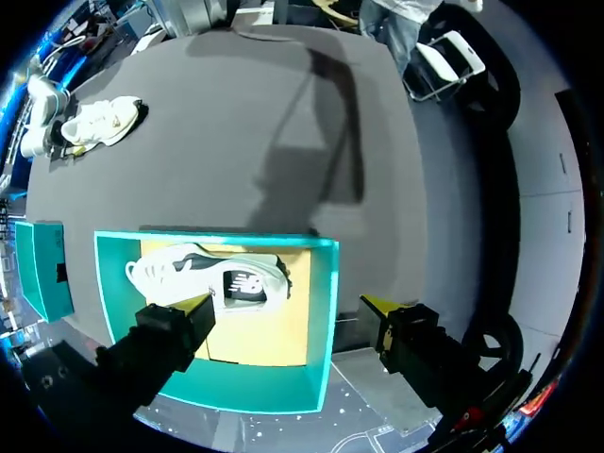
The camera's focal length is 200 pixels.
Checking point column 346, row 272 against point column 376, row 314, the farther from the camera turns out to be point column 346, row 272.
The depth of point column 438, row 204 is 124.4 cm.
The 3D distance between point column 376, row 314 and point column 346, row 272 comes to 30.8 cm.
Of point column 438, row 197 and point column 304, row 393, the camera is closer to point column 304, row 393.
The picture puts point column 307, row 196 at a depth of 37.3 cm.
Relative to the camera, point column 340, row 141 sits at a depth of 38.2 cm.
